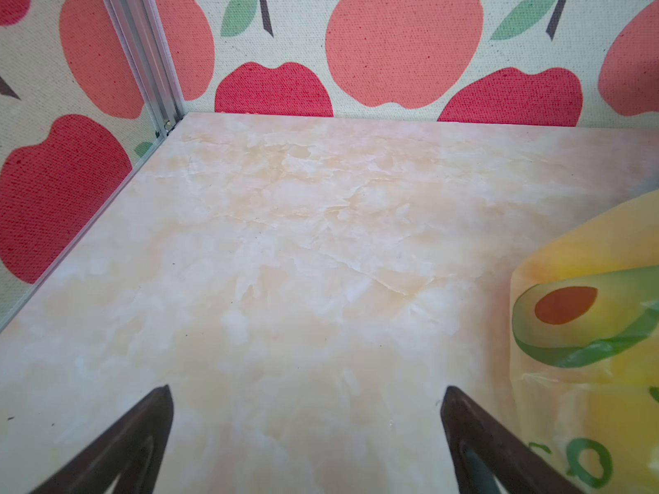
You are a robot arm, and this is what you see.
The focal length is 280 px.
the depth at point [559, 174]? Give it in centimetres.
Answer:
30.9
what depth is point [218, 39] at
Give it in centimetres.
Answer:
35.3
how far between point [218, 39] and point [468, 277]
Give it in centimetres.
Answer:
40.1
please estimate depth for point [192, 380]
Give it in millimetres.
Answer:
158
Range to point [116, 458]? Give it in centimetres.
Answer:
6.2
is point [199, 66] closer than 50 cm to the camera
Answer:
yes
